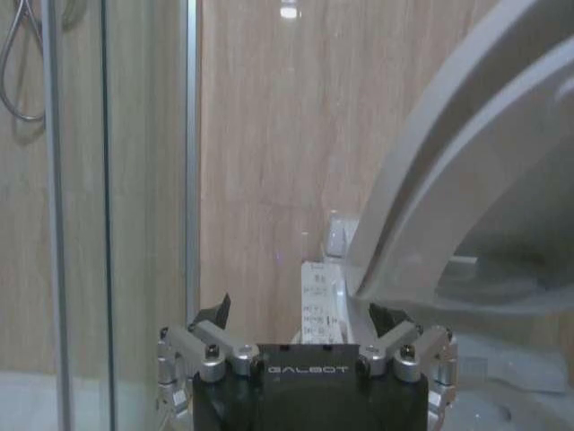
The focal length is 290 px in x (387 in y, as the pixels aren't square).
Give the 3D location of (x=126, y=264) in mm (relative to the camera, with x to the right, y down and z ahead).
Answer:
(-305, 65, 552)

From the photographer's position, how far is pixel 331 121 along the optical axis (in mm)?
846

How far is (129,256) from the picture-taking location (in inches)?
22.17

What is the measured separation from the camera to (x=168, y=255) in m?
0.762

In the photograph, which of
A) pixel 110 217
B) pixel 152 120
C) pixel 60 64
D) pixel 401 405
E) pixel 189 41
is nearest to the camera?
pixel 401 405

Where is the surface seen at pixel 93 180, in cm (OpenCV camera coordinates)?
(-28.8, -4.2, 43.2)

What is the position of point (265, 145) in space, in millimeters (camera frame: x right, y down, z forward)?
(-65, -161, 850)

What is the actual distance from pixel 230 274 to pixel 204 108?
1.219 ft

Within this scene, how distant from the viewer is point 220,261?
2.829 ft

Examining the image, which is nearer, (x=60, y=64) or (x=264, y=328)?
(x=60, y=64)

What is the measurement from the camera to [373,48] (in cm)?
83.0

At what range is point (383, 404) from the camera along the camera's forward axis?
0.118m

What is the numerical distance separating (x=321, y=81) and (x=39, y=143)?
84.2cm

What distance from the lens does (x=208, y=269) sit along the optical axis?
2.826 feet

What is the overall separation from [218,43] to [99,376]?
68.1 centimetres

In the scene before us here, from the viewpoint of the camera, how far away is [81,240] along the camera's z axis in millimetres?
417

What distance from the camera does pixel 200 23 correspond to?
0.817 m

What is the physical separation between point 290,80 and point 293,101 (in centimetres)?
4.7

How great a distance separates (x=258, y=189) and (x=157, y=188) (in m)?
0.279

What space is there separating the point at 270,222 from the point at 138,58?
449mm

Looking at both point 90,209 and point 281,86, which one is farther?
point 281,86

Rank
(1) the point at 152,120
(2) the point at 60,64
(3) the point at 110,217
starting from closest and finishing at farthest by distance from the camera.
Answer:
1. (2) the point at 60,64
2. (3) the point at 110,217
3. (1) the point at 152,120

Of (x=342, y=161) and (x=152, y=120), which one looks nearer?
(x=152, y=120)
